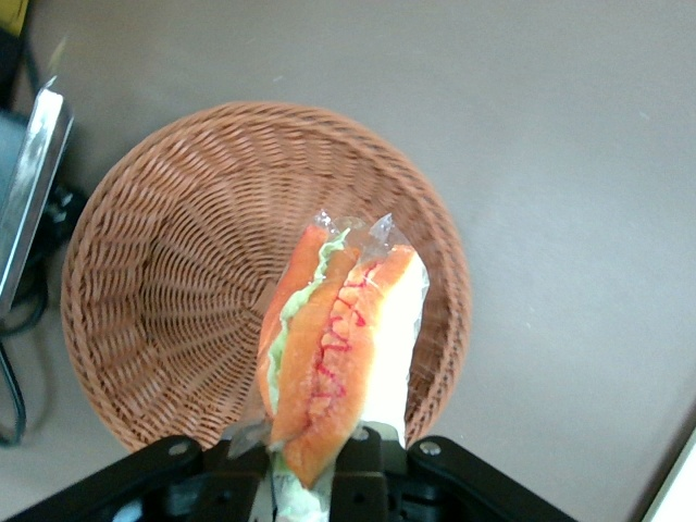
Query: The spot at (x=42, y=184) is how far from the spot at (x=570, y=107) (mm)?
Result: 392 mm
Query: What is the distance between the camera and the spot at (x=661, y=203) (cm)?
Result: 35.2 cm
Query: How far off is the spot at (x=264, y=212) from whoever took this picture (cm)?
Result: 33.2 cm
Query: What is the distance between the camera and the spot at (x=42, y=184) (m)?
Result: 0.270 m
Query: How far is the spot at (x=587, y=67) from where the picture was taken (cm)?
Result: 33.9 cm
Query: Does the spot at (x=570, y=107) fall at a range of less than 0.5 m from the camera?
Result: yep
